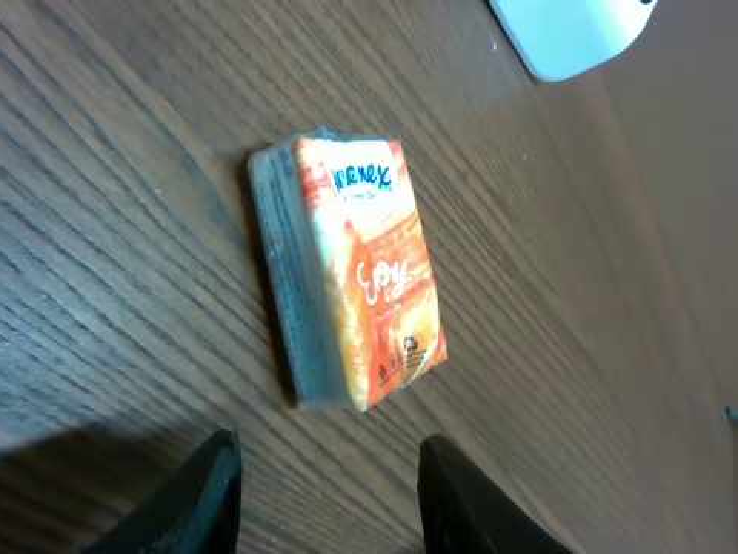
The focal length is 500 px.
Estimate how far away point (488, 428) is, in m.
0.23
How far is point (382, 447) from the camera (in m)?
0.18
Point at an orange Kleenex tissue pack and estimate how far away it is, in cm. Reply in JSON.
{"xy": [331, 183], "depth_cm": 13.0}
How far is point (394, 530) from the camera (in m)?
0.18
